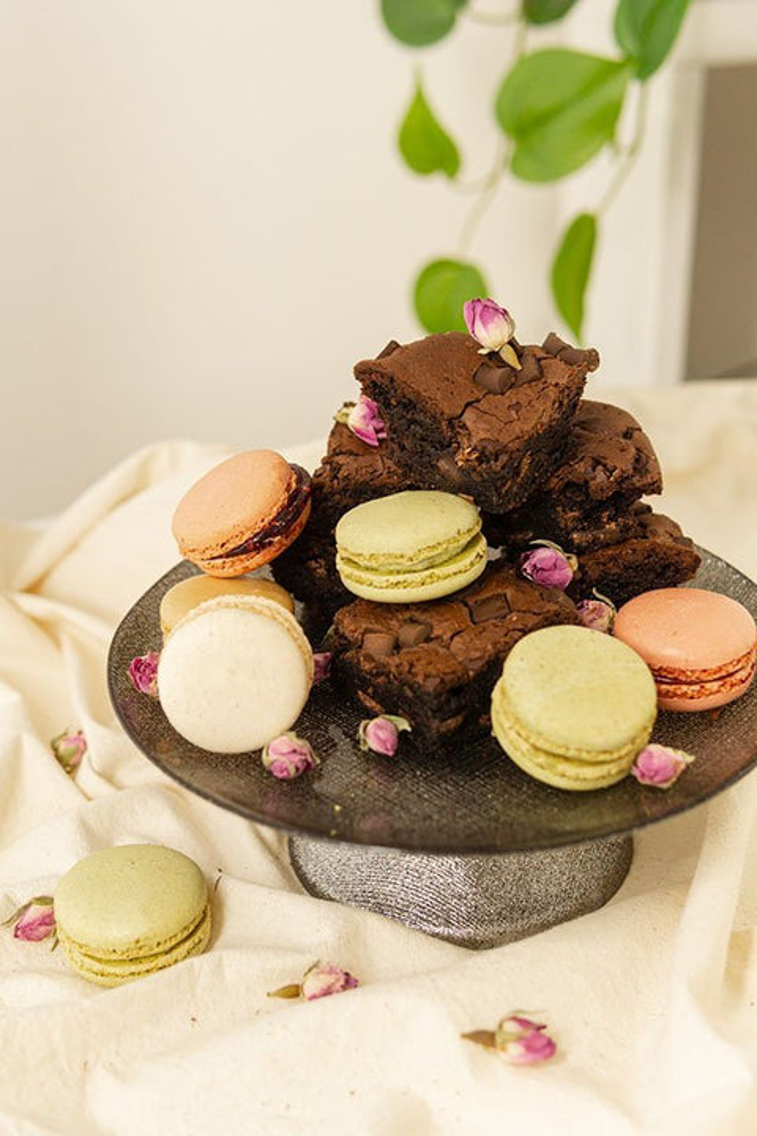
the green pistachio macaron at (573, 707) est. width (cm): 5
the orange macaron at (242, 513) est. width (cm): 5
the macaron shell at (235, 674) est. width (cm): 5
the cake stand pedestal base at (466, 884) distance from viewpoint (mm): 587
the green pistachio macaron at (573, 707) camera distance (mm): 528
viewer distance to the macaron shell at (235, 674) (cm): 55
